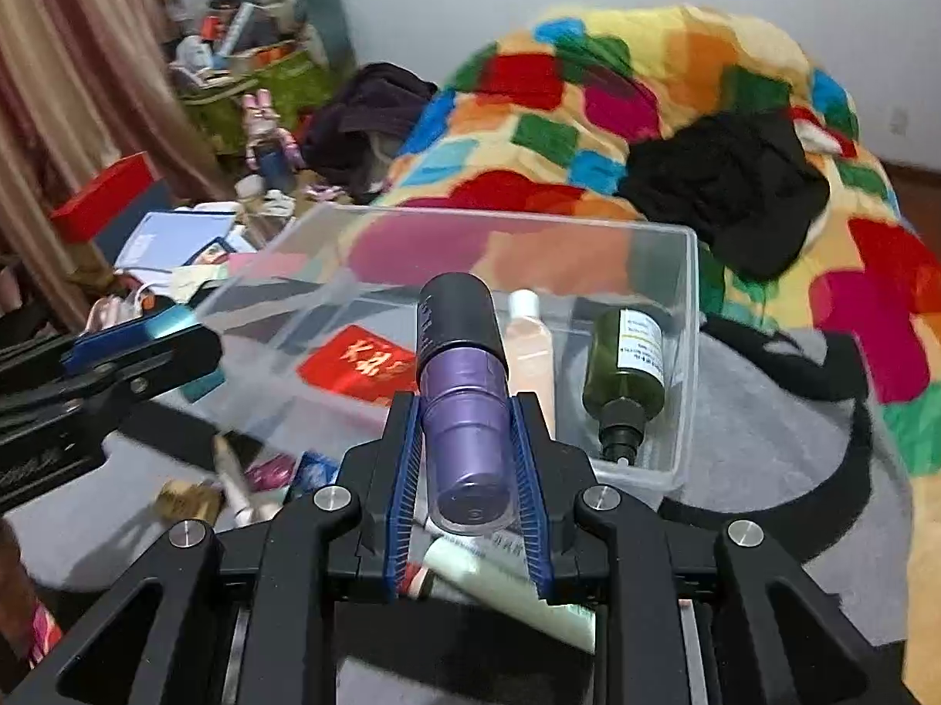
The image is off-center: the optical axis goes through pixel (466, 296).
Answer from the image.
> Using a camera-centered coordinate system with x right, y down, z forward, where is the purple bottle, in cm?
(0.1, 2.0, 11.5)
